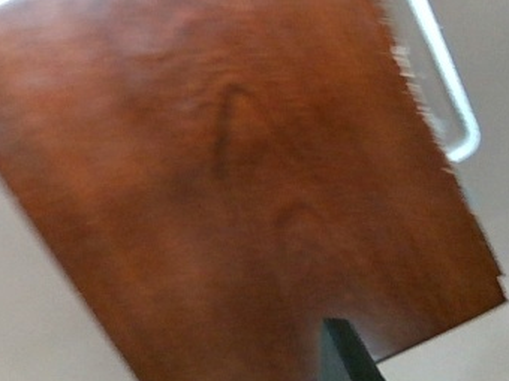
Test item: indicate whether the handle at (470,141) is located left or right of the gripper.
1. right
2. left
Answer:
1
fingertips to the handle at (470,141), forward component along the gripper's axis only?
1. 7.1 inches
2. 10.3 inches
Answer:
2
